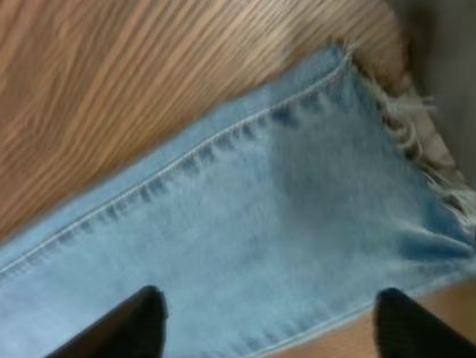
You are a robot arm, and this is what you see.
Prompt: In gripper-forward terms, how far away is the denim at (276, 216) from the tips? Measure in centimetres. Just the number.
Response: 8.9

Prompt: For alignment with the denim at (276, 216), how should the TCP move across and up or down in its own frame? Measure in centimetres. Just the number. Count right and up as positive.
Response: [0.3, -2.8]

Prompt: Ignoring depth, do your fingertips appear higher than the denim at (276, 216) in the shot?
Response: no

